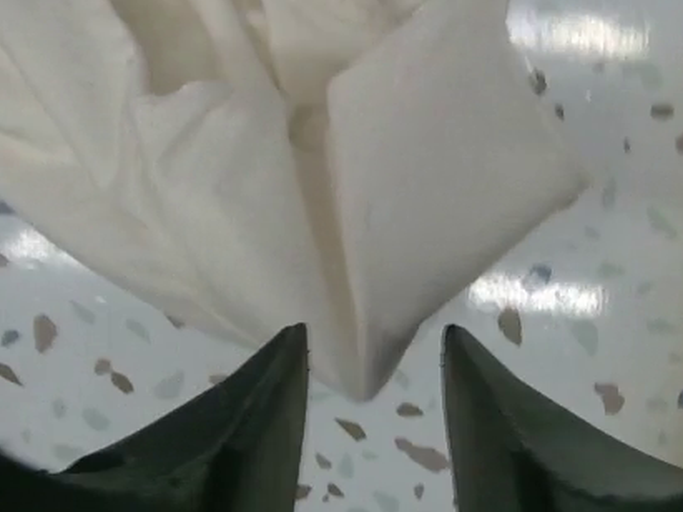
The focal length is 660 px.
Measured along the approach axis, the fingertips are short of the cream cloth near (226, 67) by 14.9 centimeters.
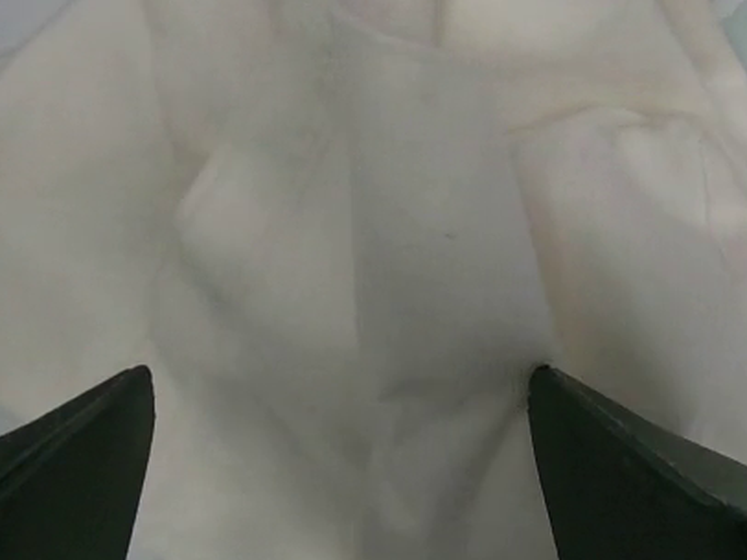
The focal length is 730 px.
Measured along the approach axis, the fingertips are short of the cream cloth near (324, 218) by 4.3 centimeters.
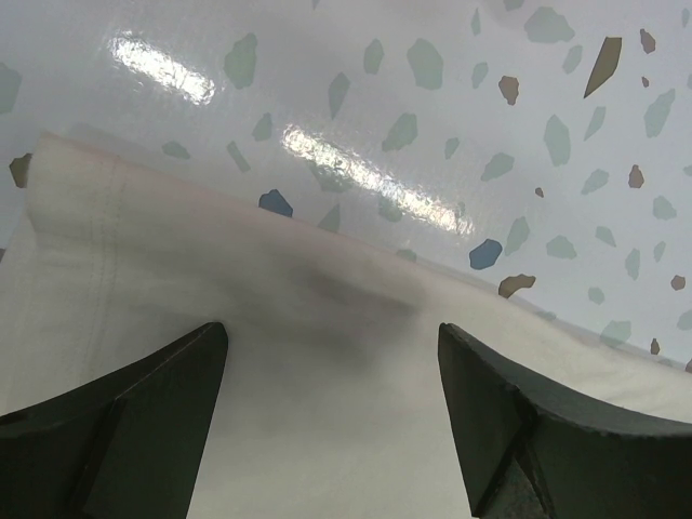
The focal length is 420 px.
Measured along the approach axis, the fingertips are short of the cream cloth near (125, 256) by 1.2 centimeters.
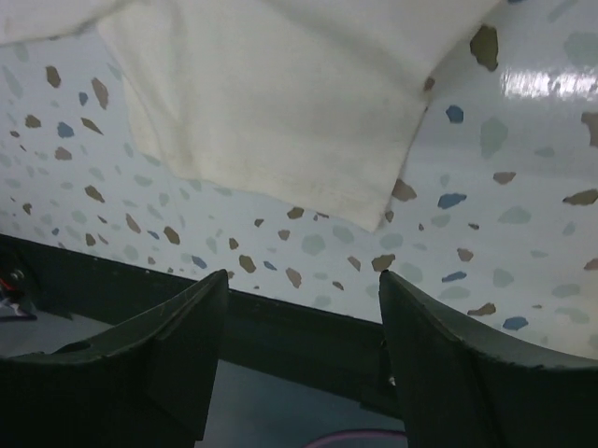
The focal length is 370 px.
Measured along the approach axis, the fingertips are short of the cream cloth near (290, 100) by 10.4 centimeters.
